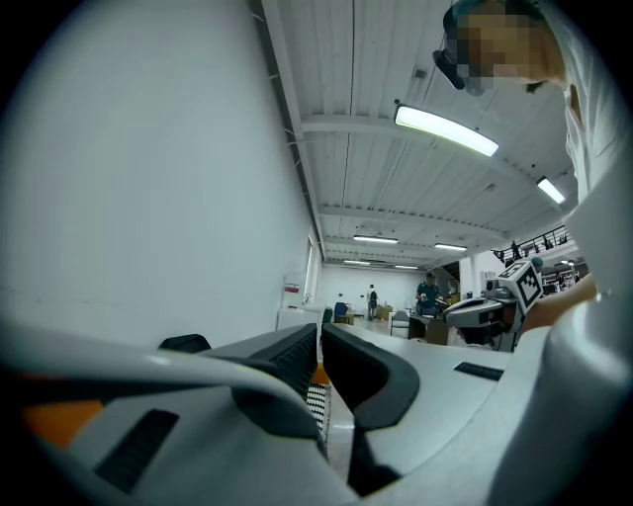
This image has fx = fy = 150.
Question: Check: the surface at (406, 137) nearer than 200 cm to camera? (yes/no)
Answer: Yes.

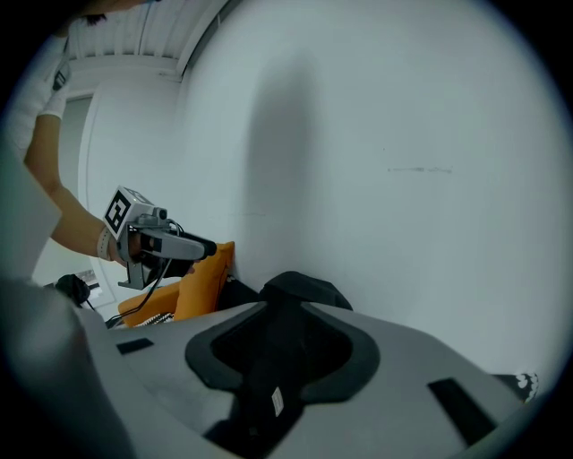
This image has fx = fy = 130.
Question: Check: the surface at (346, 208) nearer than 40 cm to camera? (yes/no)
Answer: Yes.

